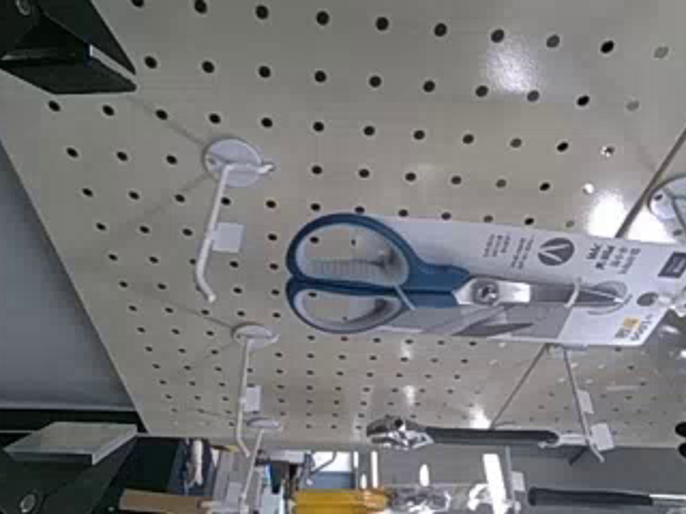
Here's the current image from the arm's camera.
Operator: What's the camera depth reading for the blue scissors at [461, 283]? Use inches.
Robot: 9.0
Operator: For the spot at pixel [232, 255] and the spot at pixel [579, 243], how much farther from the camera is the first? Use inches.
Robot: 4.7
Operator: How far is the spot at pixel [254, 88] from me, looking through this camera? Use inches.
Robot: 9.8
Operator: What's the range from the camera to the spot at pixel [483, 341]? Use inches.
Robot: 16.2
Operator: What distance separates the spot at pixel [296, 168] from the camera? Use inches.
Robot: 11.2
